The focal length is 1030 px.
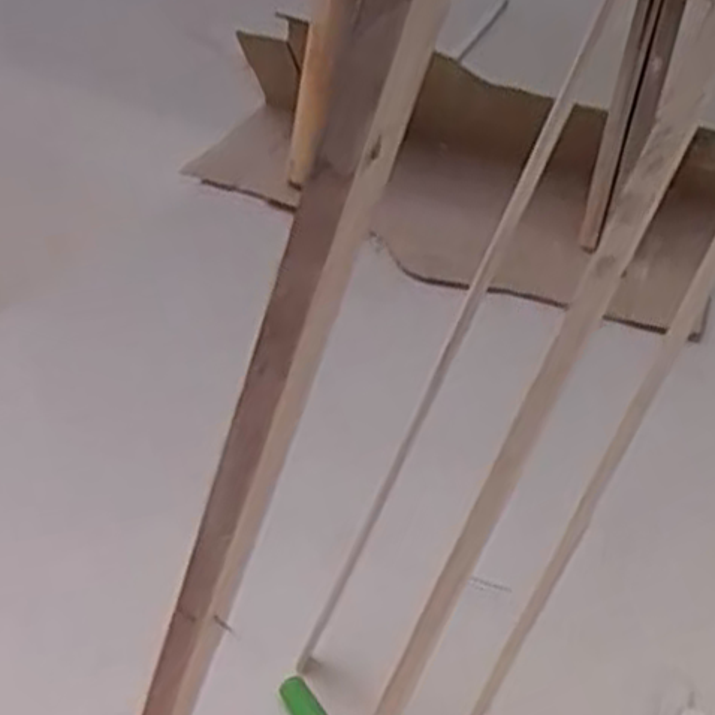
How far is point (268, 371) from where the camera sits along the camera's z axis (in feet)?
0.76

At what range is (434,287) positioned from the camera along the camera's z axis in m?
1.45

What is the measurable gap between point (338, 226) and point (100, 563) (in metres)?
1.01

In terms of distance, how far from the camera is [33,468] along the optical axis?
1.19m

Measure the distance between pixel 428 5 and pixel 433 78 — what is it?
4.559ft

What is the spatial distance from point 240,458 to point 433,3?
0.11 metres

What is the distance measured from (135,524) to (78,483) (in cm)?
8.6

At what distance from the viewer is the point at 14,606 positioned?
114.3cm

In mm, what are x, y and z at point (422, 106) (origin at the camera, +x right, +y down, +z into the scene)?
(96, -372, 1568)

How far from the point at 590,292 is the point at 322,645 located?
0.65m

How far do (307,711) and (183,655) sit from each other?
2.115 feet

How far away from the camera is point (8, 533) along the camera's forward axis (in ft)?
3.78

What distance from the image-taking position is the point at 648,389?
1.675 ft

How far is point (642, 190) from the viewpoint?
1.013ft

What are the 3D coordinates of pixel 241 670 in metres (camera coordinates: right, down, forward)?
(-0.103, 0.278, 0.898)

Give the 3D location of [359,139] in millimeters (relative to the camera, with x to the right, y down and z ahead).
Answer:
(0, -40, 196)

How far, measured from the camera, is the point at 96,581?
114.8 centimetres

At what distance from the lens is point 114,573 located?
1.16m
